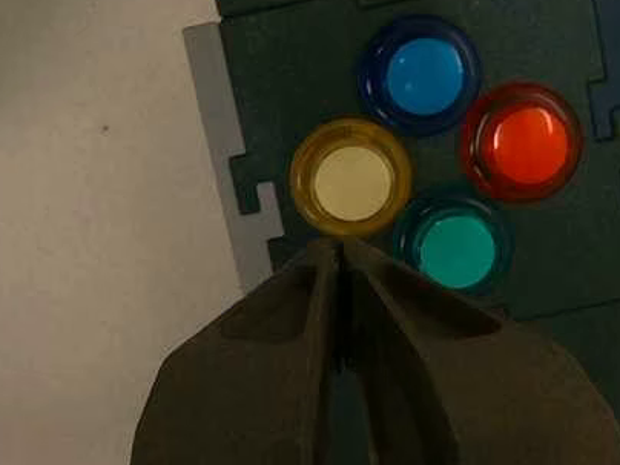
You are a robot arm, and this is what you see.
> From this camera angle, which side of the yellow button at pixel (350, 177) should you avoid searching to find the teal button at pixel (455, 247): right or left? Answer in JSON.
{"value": "left"}
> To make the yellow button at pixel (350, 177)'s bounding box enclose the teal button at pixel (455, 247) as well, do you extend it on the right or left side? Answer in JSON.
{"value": "right"}
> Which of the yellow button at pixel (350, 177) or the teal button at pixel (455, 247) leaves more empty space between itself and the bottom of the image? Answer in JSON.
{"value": "the yellow button"}
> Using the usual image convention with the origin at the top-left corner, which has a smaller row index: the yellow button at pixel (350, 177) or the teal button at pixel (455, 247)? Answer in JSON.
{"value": "the yellow button"}
